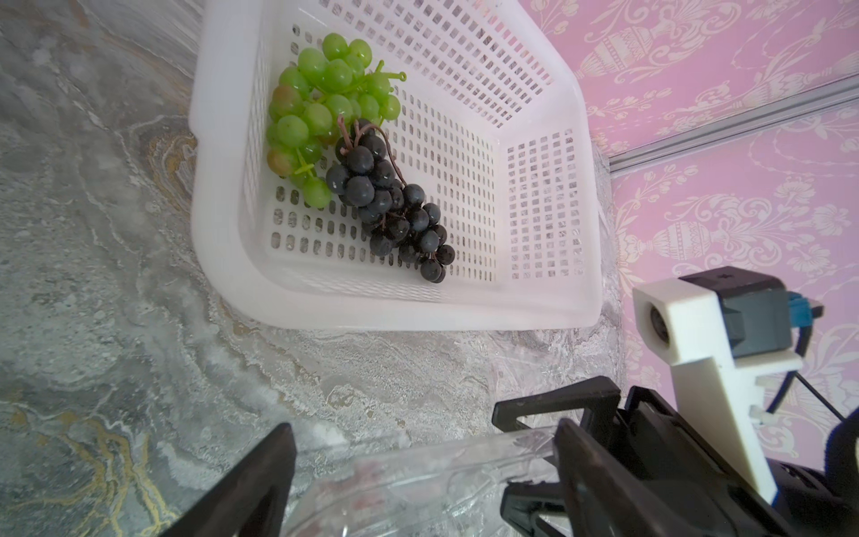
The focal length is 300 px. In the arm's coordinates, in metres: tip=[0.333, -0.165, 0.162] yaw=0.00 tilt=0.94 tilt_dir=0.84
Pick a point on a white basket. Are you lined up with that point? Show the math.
White basket: at (490, 142)
Going straight down, the gripper lands at: (278, 375)
Offset right in the image ≈ 0.237 m
Offset up in the image ≈ 0.249 m
Image right, in the arm's axes = (cos(yaw), sin(yaw)) = (cos(0.00), sin(0.00)) = (1.000, 0.000)
Image up, in the arm's axes = (-sin(yaw), cos(yaw)) = (0.000, 1.000)
Move = offset right · image right + offset up · image up = 0.237 · (1.000, 0.000) + 0.249 · (0.000, 1.000) = (0.237, 0.249) m
Target = tip + move = (0.333, -0.165) + (0.237, 0.249) = (0.570, 0.084) m
Distance to move = √(0.237² + 0.249²) = 0.344 m
Lined up (within 0.02 m)? 0.344 ≥ 0.02, so no
